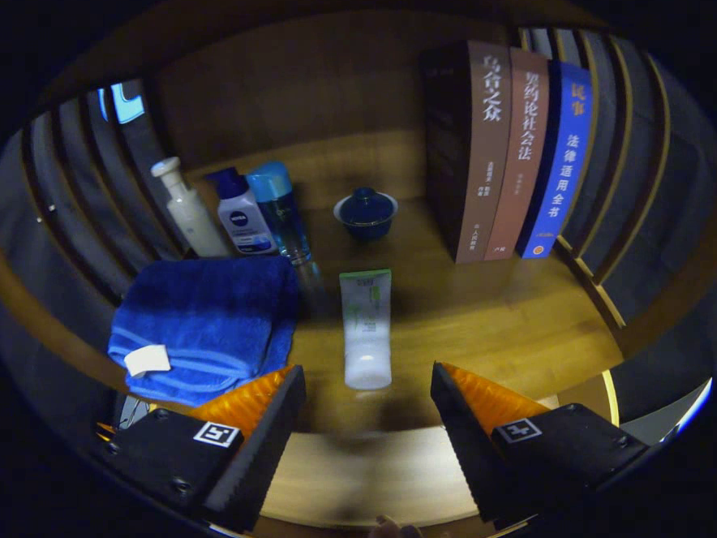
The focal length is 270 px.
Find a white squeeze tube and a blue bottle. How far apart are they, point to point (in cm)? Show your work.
White squeeze tube: pixel (367, 328), depth ~ 21.0 cm
Blue bottle: pixel (279, 209), depth ~ 25.0 cm
Difference across the image ~ 15.0 cm
Depth difference = 25.0 - 21.0 = 4.0 cm
Straight-line distance = sqrt(difference across the image**2 + depth difference**2) = sqrt(15.0**2 + 4.0**2) = 15.5 cm
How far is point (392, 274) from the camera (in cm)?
28.9
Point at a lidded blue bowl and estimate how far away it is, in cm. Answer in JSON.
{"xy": [367, 213], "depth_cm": 29.2}
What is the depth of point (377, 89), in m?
0.26
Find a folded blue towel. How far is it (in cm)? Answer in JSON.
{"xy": [209, 326], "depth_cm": 18.2}
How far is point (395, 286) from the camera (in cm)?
27.6
